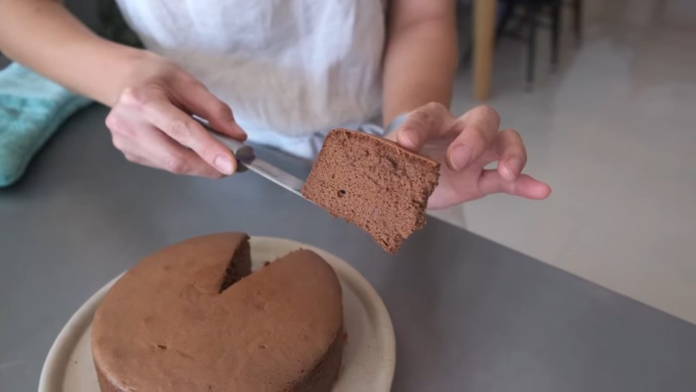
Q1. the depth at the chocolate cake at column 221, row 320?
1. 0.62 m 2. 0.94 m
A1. 1

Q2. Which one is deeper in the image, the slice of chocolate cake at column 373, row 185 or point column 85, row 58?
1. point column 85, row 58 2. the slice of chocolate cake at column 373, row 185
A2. 1

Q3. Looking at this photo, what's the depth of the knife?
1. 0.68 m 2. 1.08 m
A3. 1

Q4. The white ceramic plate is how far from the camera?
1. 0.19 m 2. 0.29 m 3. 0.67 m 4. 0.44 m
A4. 3

